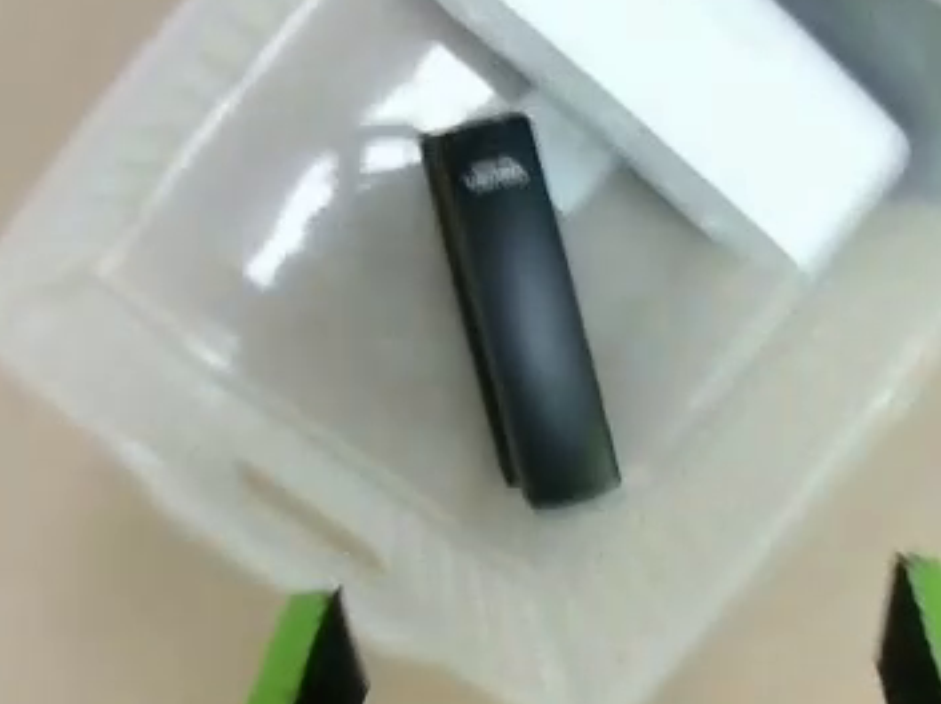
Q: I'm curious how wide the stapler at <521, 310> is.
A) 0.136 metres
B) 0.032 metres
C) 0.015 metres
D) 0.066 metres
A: B
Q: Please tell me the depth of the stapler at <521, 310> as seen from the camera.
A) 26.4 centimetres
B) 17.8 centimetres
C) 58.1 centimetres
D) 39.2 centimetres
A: A
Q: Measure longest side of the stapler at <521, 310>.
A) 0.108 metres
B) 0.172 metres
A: A
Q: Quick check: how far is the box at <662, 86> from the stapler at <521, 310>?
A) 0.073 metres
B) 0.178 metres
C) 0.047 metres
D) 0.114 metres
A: A
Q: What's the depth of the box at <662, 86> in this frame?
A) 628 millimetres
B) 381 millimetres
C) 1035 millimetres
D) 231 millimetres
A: D
